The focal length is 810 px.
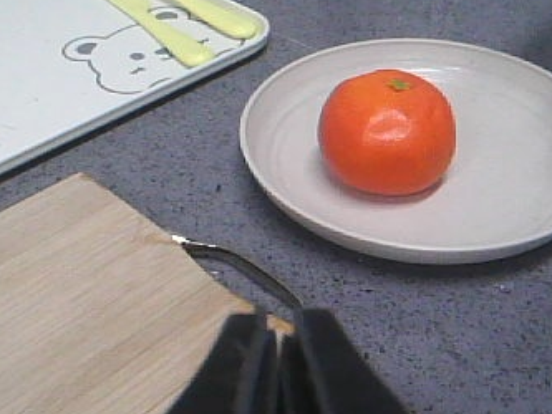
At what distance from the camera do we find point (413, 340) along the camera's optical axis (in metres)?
0.362

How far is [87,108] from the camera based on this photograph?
0.504 meters

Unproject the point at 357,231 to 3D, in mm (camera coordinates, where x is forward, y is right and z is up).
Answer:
(415, 41, -12)

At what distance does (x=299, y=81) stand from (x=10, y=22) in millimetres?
241

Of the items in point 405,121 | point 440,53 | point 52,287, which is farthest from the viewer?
point 440,53

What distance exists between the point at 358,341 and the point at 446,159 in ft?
0.371

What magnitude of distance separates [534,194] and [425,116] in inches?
3.08

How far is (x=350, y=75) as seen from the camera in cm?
51.1

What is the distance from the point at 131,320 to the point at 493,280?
0.558 feet

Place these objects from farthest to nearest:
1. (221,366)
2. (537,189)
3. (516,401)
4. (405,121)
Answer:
(537,189), (405,121), (516,401), (221,366)

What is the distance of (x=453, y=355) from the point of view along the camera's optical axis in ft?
1.163

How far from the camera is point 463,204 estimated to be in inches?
16.91

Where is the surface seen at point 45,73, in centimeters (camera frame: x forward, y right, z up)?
(53.8, -15.3, 8.9)

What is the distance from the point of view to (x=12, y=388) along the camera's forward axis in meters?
0.326

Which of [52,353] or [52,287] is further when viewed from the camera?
[52,287]

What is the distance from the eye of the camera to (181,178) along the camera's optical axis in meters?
0.456

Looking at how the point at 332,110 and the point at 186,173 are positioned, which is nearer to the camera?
the point at 332,110

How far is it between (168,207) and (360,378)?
344mm

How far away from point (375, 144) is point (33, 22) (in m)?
0.318

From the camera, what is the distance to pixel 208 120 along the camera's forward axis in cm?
50.1

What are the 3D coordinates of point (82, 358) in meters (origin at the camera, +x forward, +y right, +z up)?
(0.336, -0.079, -0.062)

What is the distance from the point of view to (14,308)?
0.358 meters

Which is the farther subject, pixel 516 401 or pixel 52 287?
pixel 52 287
